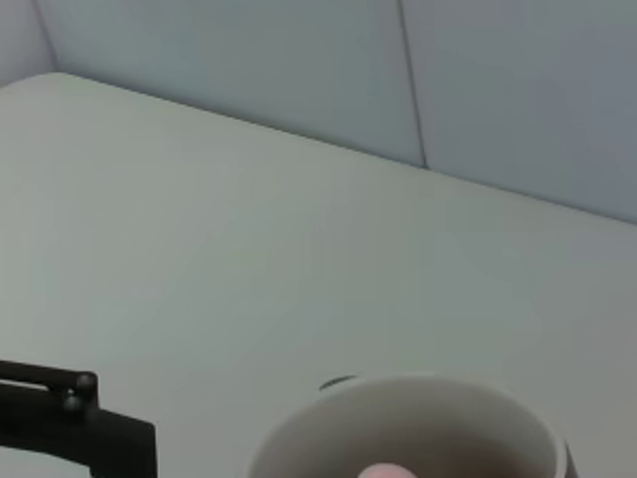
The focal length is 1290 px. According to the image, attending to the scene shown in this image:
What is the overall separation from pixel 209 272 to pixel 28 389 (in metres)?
0.255

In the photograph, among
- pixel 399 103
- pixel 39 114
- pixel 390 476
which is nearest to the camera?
pixel 390 476

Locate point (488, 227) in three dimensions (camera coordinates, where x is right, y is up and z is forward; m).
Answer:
(0.080, 0.005, 0.610)

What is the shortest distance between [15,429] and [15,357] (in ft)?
0.712

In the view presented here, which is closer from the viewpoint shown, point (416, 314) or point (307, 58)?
point (416, 314)

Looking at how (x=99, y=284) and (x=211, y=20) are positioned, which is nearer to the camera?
(x=99, y=284)

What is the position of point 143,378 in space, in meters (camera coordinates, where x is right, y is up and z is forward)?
(-0.074, -0.059, 0.543)

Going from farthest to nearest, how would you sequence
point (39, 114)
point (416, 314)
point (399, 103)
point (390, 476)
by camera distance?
point (39, 114) > point (399, 103) > point (416, 314) > point (390, 476)

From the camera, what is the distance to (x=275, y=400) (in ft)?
1.677

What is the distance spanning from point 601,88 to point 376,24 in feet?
0.440

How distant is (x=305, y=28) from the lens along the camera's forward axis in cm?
69.1

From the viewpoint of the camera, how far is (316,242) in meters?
0.627

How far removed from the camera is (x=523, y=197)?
2.058 feet

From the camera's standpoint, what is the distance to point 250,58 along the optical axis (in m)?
0.744

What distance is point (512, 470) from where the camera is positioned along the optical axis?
1.114 ft

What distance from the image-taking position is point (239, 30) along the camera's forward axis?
2.423ft

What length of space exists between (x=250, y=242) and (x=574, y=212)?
15.6 centimetres

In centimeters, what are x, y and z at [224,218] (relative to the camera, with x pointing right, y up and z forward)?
(-4.9, 1.1, 66.8)

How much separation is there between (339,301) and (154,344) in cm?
8.4

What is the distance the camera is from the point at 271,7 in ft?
2.314

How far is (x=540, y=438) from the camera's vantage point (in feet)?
1.081

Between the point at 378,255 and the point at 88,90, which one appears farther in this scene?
the point at 88,90

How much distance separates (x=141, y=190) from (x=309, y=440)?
39.4 cm
